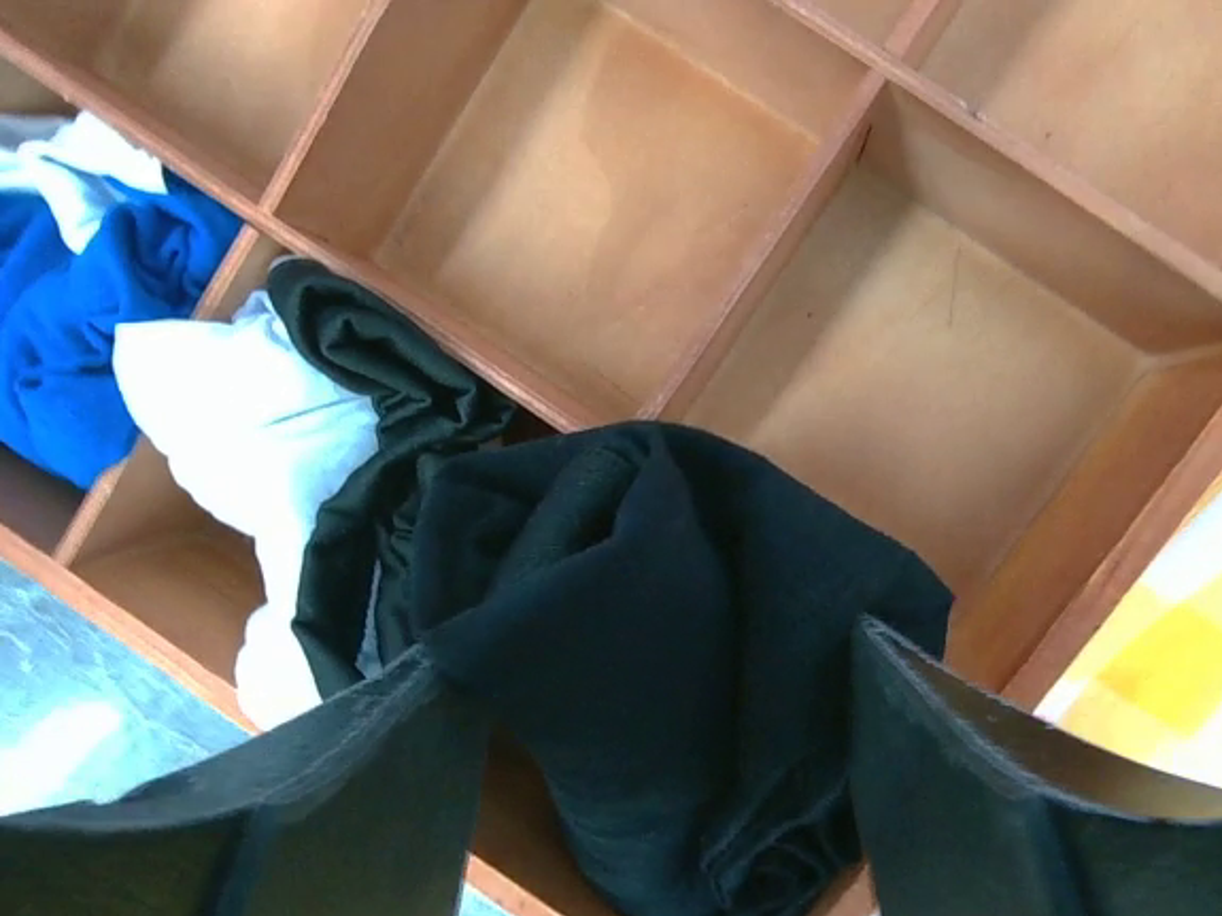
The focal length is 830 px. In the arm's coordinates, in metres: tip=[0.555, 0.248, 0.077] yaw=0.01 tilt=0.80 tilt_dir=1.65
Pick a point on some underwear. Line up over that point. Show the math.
Underwear: at (662, 681)
Going straight down, the gripper lands at: (665, 628)
Offset right in the image ~ 0.002 m
Offset up in the image ~ -0.003 m
Image right, in the arm's axes = (cos(yaw), sin(yaw)) = (cos(0.01), sin(0.01)) = (1.000, 0.010)
Image up, in the arm's axes = (-sin(yaw), cos(yaw)) = (-0.010, 1.000)
Move = offset right * image right + offset up * image up = 0.002 * (1.000, 0.010) + (-0.003) * (-0.010, 1.000) = (0.002, -0.003) m
Goal = tip + move = (0.555, 0.248) + (0.002, -0.003) = (0.557, 0.245) m
Distance to move = sqrt(0.002**2 + (-0.003)**2) = 0.004 m
Lined up to begin with (within 0.02 m)? 0.004 < 0.02, so yes
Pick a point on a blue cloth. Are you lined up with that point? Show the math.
Blue cloth: at (86, 298)
Going straight down, the gripper lands at: (665, 628)
Offset right in the image ~ -0.108 m
Offset up in the image ~ 0.061 m
Image right, in the arm's axes = (cos(yaw), sin(yaw)) = (cos(0.01), sin(0.01)) = (1.000, 0.010)
Image up, in the arm's axes = (-sin(yaw), cos(yaw)) = (-0.010, 1.000)
Move = offset right * image right + offset up * image up = -0.108 * (1.000, 0.010) + 0.061 * (-0.010, 1.000) = (-0.109, 0.060) m
Goal = tip + move = (0.555, 0.248) + (-0.109, 0.060) = (0.446, 0.308) m
Distance to move = sqrt((-0.109)**2 + 0.060**2) = 0.124 m
Lined up (within 0.02 m)? 0.124 >= 0.02, so no
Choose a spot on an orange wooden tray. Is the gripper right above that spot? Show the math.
Orange wooden tray: at (555, 192)
Going straight down, the gripper lands at: (665, 628)
Offset right in the image ~ -0.029 m
Offset up in the image ~ 0.093 m
Image right, in the arm's axes = (cos(yaw), sin(yaw)) = (cos(0.01), sin(0.01)) = (1.000, 0.010)
Image up, in the arm's axes = (-sin(yaw), cos(yaw)) = (-0.010, 1.000)
Move = offset right * image right + offset up * image up = -0.029 * (1.000, 0.010) + 0.093 * (-0.010, 1.000) = (-0.030, 0.093) m
Goal = tip + move = (0.555, 0.248) + (-0.030, 0.093) = (0.525, 0.341) m
Distance to move = sqrt((-0.030)**2 + 0.093**2) = 0.098 m
Lined up (within 0.02 m)? 0.098 >= 0.02, so no
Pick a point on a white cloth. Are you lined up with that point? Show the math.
White cloth: at (245, 406)
Going straight down, the gripper lands at: (665, 628)
Offset right in the image ~ -0.080 m
Offset up in the image ~ 0.041 m
Image right, in the arm's axes = (cos(yaw), sin(yaw)) = (cos(0.01), sin(0.01)) = (1.000, 0.010)
Image up, in the arm's axes = (-sin(yaw), cos(yaw)) = (-0.010, 1.000)
Move = offset right * image right + offset up * image up = -0.080 * (1.000, 0.010) + 0.041 * (-0.010, 1.000) = (-0.080, 0.040) m
Goal = tip + move = (0.555, 0.248) + (-0.080, 0.040) = (0.475, 0.288) m
Distance to move = sqrt((-0.080)**2 + 0.040**2) = 0.089 m
Lined up (within 0.02 m)? 0.089 >= 0.02, so no
